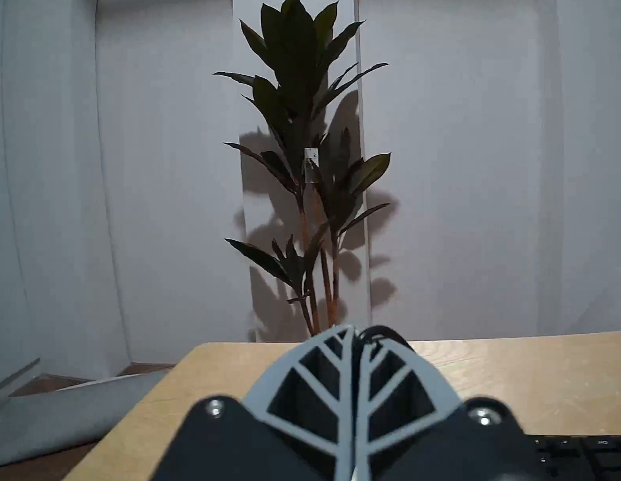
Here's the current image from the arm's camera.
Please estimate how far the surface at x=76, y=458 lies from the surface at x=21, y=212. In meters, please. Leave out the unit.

1.201

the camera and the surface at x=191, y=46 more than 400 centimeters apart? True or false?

False.

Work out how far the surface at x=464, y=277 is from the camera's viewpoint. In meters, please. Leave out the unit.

1.710

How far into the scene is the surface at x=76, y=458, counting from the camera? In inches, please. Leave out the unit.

54.1

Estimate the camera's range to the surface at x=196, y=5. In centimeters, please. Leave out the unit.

170.4

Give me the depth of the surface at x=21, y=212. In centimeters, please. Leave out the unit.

186.6

